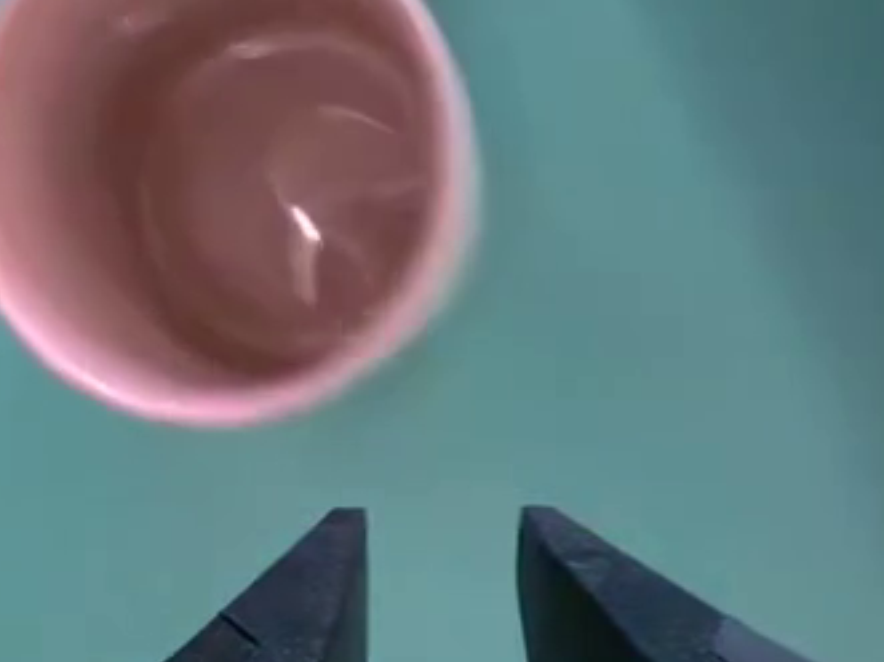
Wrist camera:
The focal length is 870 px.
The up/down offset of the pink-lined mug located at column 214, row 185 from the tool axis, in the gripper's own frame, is 30 mm up.
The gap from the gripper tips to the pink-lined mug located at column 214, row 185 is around 160 mm.
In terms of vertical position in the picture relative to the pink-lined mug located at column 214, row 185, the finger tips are further down.
